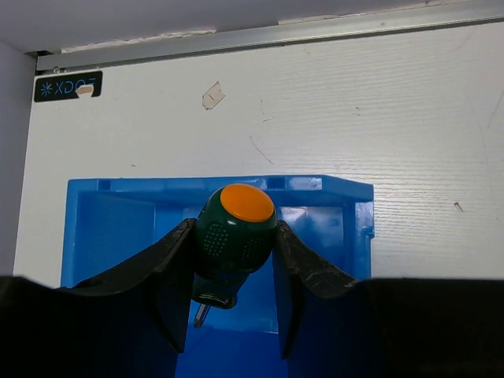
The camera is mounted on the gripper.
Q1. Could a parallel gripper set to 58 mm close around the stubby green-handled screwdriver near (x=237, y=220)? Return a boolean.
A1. True

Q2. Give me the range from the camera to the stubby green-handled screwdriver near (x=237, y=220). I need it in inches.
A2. 4.8 in

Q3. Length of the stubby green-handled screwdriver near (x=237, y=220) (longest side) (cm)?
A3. 5.9 cm

